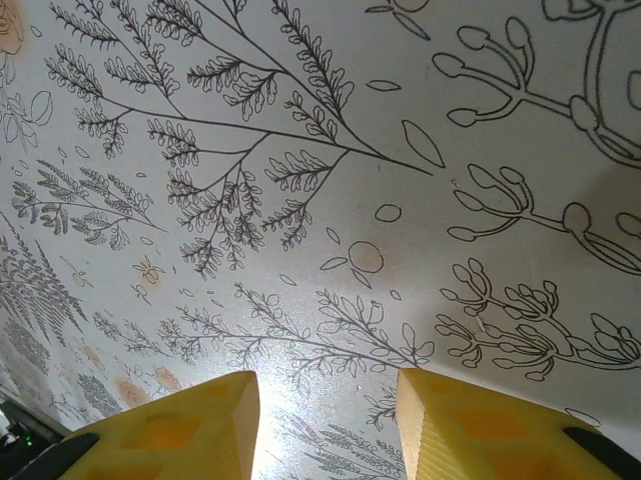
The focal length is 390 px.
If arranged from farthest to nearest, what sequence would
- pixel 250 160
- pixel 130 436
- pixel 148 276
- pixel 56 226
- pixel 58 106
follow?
1. pixel 56 226
2. pixel 148 276
3. pixel 58 106
4. pixel 250 160
5. pixel 130 436

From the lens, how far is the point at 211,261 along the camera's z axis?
0.125 meters

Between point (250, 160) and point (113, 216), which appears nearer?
point (250, 160)

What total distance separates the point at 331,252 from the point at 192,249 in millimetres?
53

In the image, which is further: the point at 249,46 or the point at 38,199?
the point at 38,199

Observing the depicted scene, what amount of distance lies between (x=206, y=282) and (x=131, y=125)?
0.178ft

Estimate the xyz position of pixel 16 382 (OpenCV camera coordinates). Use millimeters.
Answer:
(-307, 143, 386)

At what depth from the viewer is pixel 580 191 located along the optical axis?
65 mm

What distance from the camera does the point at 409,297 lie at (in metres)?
0.093

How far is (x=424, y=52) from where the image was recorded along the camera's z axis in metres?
0.067

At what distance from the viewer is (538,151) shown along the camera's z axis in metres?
0.065

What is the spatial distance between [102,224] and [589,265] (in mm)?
155

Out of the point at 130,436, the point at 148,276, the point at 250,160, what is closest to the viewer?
the point at 130,436

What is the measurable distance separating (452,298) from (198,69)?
7.9 cm

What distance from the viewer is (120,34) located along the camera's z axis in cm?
9.9

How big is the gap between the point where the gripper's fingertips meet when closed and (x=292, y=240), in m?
0.038

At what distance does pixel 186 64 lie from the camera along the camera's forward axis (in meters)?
0.093

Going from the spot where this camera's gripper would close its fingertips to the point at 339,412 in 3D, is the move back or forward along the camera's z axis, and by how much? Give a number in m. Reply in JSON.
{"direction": "forward", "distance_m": 0.037}

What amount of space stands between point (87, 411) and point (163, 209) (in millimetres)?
264

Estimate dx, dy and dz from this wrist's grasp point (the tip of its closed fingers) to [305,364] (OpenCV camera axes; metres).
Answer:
(-0.007, 0.005, 0.033)

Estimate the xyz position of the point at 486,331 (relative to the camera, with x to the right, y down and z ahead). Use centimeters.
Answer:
(3.6, 2.0, 8.7)

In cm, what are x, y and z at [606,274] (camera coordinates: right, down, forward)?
(5.0, 0.6, 6.9)

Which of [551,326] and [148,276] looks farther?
[148,276]

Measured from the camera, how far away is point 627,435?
8.1 centimetres

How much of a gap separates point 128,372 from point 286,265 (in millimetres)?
157

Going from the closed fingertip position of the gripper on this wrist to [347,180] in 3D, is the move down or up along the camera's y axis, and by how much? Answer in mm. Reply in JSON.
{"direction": "up", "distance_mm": 49}

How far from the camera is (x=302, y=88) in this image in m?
0.081
